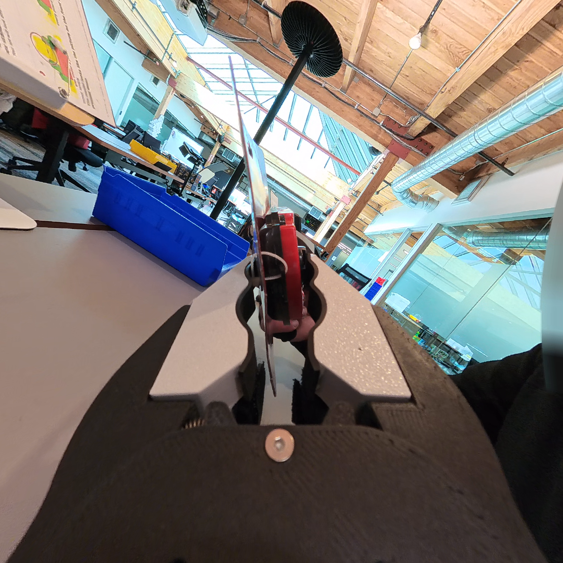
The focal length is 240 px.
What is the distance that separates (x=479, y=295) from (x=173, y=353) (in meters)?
4.450

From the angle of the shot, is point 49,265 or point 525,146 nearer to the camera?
point 49,265

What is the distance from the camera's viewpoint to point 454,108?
118.68 inches

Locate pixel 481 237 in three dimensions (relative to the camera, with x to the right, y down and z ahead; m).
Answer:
(3.192, -0.698, 3.762)

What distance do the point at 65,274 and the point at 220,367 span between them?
327mm

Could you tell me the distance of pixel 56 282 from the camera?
265 mm

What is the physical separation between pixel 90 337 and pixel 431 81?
416.2 cm

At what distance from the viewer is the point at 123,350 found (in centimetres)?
23.8

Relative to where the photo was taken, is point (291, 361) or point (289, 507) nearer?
point (289, 507)

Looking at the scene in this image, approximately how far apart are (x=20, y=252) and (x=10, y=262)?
26mm

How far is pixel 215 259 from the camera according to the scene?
46.2cm

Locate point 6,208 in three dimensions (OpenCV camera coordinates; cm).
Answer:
(-37.7, -10.0, 32.4)

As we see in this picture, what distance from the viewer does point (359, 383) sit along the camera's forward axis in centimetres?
6.5

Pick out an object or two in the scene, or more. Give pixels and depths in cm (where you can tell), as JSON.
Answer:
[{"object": "thin printed backing card", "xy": [254, 158]}, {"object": "blue plastic bin", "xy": [167, 231], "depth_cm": 46.0}, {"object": "grey table", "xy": [76, 304], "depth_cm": 25.3}]

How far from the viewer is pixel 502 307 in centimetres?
315.8

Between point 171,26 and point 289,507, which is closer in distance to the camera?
point 289,507

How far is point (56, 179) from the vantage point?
229.0 centimetres

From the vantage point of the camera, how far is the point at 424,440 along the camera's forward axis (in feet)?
0.175
